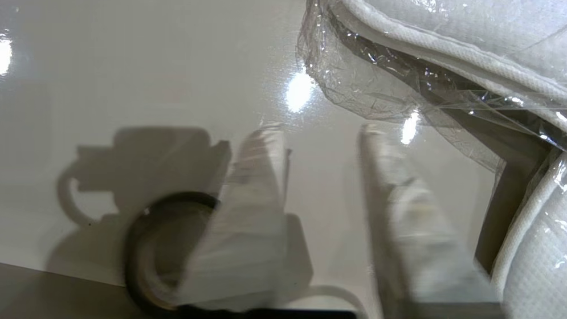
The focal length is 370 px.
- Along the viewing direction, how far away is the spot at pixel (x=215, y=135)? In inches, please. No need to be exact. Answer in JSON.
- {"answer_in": 8}
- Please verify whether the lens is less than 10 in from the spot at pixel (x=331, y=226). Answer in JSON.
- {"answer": true}
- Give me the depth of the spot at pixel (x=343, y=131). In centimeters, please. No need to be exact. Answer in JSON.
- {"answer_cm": 21}
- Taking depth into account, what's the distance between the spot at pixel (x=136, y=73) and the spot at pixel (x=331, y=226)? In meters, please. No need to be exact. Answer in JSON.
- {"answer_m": 0.14}
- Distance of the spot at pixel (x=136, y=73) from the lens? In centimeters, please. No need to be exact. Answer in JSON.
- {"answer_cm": 19}
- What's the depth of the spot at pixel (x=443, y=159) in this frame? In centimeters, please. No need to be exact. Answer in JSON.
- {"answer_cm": 22}
